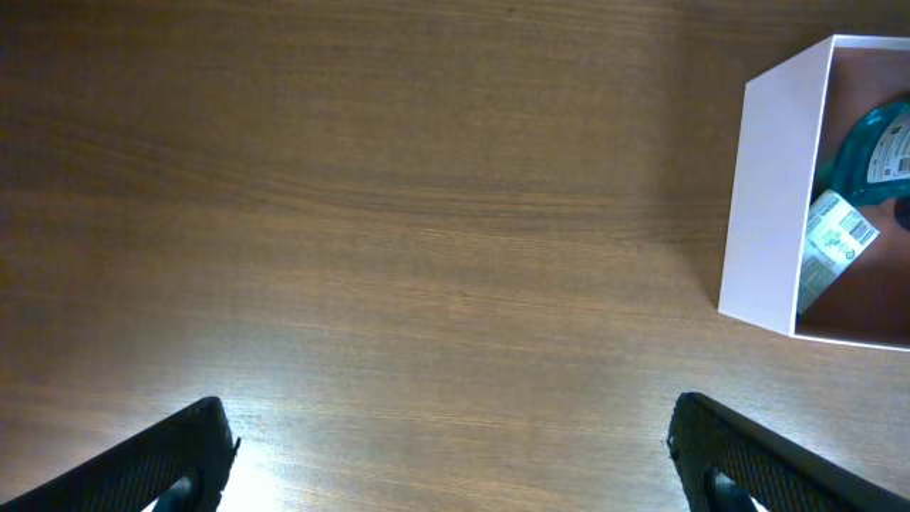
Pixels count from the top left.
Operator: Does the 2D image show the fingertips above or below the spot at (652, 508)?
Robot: above
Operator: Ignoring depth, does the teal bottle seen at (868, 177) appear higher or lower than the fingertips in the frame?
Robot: higher
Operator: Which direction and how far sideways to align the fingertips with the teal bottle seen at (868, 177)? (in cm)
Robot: right 30.0 centimetres
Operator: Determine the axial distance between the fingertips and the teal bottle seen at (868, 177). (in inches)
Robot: 10.0 inches
